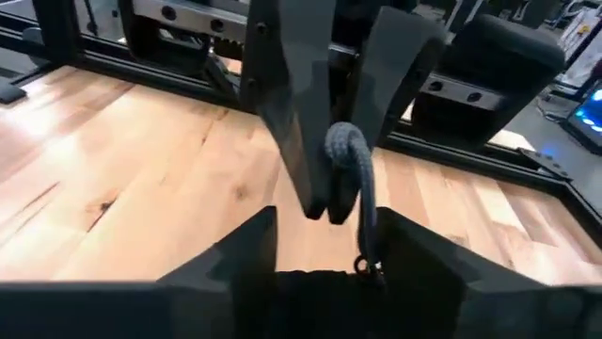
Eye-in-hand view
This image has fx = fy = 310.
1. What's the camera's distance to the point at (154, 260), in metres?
About 0.237 m.
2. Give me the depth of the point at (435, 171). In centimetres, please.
The point at (435, 171) sits about 42.4 cm away.
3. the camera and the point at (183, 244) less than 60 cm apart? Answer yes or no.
Yes.
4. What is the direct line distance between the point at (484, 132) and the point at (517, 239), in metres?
Close to 0.267 m.
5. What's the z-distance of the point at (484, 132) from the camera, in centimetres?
It's about 15.8 cm away.
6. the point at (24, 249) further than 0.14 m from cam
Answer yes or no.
Yes.
